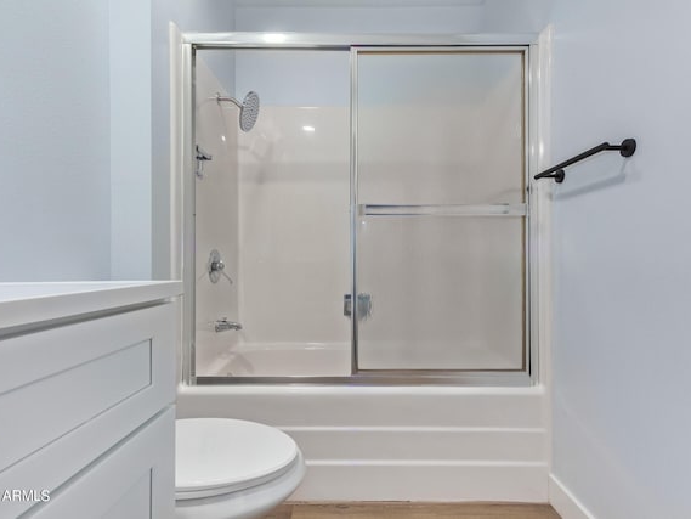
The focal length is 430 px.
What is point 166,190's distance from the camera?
1632 mm

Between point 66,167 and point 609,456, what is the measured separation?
69.5 inches

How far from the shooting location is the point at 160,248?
5.16 ft

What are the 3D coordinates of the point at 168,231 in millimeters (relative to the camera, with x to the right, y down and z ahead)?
(-671, -106, 1649)

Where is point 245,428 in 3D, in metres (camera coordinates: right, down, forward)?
(-0.28, 0.47, 1.22)

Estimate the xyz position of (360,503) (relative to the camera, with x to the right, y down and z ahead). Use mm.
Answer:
(56, 936, 1655)

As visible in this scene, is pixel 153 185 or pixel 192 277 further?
pixel 192 277

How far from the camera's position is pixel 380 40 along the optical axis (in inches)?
71.7

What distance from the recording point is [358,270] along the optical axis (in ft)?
6.61

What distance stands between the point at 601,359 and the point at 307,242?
179 cm

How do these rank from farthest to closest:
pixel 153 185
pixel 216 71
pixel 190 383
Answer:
pixel 216 71 → pixel 190 383 → pixel 153 185

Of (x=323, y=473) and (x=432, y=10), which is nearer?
(x=323, y=473)

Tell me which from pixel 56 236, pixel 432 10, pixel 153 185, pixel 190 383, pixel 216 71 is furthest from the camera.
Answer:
pixel 432 10

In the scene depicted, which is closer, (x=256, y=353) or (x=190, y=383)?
(x=190, y=383)

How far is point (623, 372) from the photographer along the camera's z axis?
1.20 m

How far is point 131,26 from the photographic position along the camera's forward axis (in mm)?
1426

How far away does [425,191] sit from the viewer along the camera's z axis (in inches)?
86.5

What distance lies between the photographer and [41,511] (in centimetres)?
46

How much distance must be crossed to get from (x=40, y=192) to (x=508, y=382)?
1.70 meters

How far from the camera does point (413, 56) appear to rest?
202cm

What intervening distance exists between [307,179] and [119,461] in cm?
226

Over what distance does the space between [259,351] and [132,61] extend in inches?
63.1

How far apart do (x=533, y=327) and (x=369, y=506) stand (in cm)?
96
